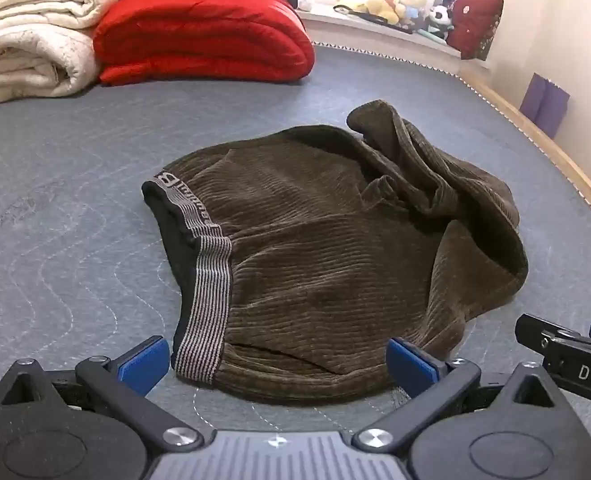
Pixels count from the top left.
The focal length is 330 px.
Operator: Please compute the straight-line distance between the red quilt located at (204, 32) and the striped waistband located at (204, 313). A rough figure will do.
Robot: 72 cm
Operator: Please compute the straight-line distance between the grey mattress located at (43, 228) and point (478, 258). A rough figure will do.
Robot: 64 cm
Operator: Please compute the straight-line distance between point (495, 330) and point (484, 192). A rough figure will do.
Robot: 21 cm
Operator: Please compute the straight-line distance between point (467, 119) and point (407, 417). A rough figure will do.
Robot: 114 cm
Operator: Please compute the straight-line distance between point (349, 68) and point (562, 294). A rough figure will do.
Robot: 99 cm
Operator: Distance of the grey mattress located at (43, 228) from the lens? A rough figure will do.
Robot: 38 cm
